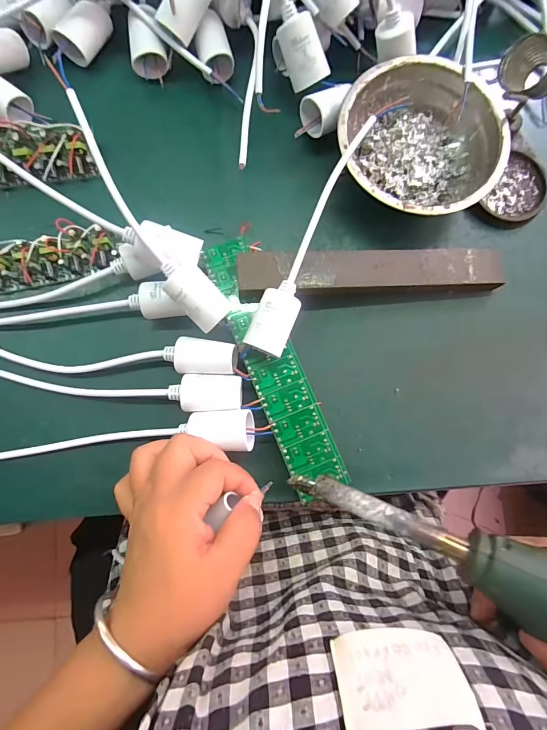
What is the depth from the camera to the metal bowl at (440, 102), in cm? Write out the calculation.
Edges: (337, 135), (510, 135)
Actual size across the line of sight ≈ 13.9 cm
Size in the image = 510 - 337 = 173 px
Focal length ≈ 370 px
Distance from the camera = focal length · actual size / size in the image = 370 · 13.9 / 173 = 29.7 cm
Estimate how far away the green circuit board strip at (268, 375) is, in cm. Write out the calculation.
Edges: (221, 243), (319, 475)
Actual size across the line of sight ≈ 18.9 cm
Size in the image = √((319 - 221)² + (475 - 243)²) = 252 px
Distance from the camera = focal length · actual size / size in the image = 370 · 18.9 / 252 = 27.7 cm
